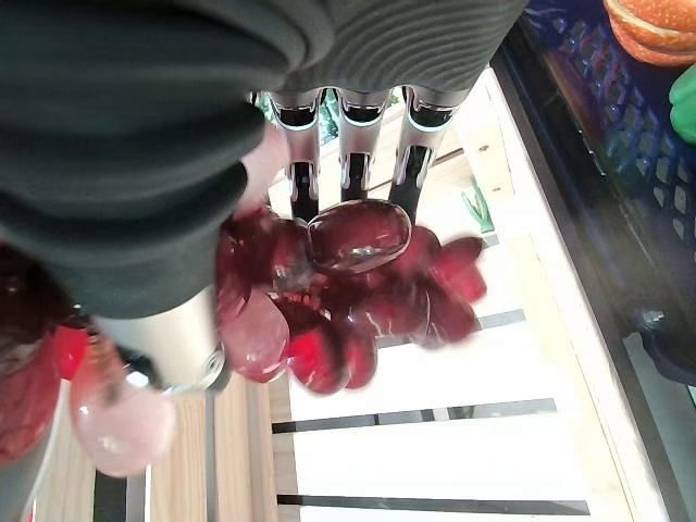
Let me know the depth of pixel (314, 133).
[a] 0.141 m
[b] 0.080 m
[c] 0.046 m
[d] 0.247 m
[a] 0.141 m
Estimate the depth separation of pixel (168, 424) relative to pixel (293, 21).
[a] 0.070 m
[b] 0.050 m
[b] 0.050 m
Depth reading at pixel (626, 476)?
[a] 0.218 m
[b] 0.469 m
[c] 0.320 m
[a] 0.218 m
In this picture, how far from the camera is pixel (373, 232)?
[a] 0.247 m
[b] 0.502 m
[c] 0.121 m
[c] 0.121 m
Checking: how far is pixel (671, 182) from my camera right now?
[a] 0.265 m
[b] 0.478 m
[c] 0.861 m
[a] 0.265 m
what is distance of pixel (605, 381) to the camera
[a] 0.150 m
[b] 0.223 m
[b] 0.223 m
